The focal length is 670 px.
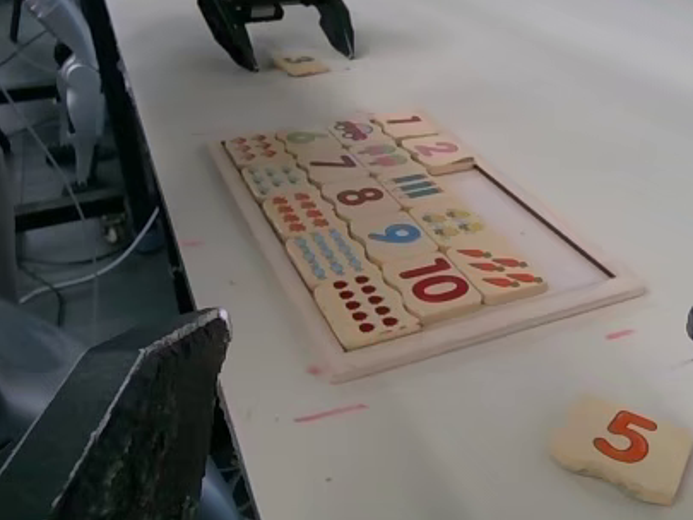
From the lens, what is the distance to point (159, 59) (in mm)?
505

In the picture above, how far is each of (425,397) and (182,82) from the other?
1.071ft

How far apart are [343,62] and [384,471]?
0.368m

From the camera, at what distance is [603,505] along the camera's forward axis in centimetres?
16.9

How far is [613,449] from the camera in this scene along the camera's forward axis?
18.1 cm

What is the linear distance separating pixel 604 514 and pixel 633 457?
0.020 m

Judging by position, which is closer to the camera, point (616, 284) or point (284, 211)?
point (616, 284)

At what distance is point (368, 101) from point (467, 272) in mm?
204

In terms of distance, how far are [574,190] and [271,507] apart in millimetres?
217

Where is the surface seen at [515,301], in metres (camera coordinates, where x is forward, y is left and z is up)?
(0.242, -0.062, -0.016)

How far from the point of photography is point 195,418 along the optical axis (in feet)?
0.285

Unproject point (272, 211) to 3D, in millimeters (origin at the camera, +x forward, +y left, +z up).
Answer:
(297, 32, 21)

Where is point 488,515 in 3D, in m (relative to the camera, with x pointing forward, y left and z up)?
(0.169, -0.037, -0.067)

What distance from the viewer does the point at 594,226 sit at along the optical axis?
289mm

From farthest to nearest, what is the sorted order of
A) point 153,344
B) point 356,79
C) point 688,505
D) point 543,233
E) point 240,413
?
1. point 356,79
2. point 543,233
3. point 240,413
4. point 688,505
5. point 153,344

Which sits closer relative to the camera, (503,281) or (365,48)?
(503,281)

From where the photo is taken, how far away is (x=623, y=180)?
0.326 meters

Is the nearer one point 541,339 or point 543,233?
point 541,339

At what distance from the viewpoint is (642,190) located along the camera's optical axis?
0.317 m

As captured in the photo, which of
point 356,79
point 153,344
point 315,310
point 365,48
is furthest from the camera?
point 365,48

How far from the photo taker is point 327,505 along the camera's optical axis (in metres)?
0.174

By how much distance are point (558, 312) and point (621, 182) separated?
12.3 centimetres

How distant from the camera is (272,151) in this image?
34.9 centimetres
